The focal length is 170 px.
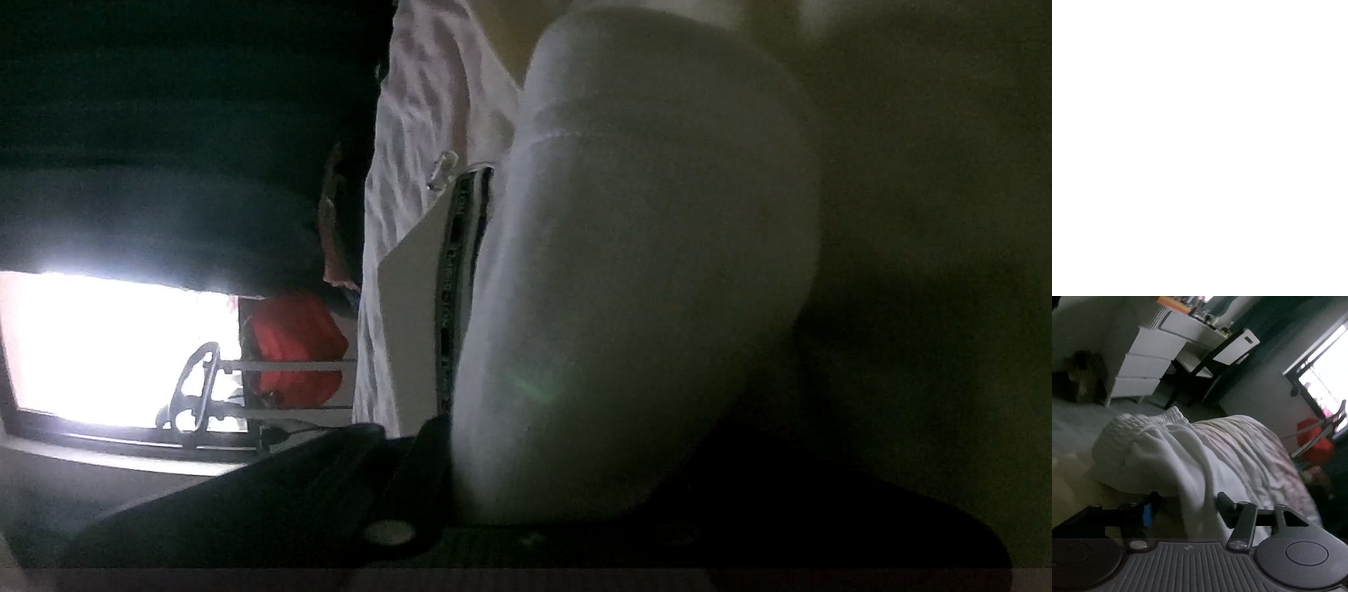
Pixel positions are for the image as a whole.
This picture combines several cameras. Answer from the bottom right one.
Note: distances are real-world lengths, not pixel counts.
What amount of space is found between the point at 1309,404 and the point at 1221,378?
98.9cm

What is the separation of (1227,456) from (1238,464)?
0.119 ft

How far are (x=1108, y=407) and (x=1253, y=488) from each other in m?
1.052

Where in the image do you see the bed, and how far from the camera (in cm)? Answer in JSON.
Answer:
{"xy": [1251, 444], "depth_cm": 52.3}

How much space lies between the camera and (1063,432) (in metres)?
0.726

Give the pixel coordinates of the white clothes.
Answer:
[1164, 453]

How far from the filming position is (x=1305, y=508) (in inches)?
22.60

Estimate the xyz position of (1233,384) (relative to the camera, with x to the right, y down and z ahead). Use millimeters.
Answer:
(377, -656, 1773)

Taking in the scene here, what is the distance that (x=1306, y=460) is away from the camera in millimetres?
1333

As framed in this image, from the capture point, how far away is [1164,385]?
5.276ft

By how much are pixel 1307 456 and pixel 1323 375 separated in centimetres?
94.8

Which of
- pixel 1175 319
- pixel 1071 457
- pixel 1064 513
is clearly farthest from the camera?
pixel 1175 319

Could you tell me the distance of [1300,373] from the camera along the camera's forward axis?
148.3 cm

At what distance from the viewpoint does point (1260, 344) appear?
1.462 m

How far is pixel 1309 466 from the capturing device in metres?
1.303

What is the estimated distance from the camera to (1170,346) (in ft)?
2.953

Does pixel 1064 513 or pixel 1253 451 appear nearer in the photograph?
pixel 1064 513

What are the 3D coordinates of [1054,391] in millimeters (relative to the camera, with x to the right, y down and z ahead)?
(-975, -385, 797)

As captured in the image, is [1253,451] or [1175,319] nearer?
[1253,451]
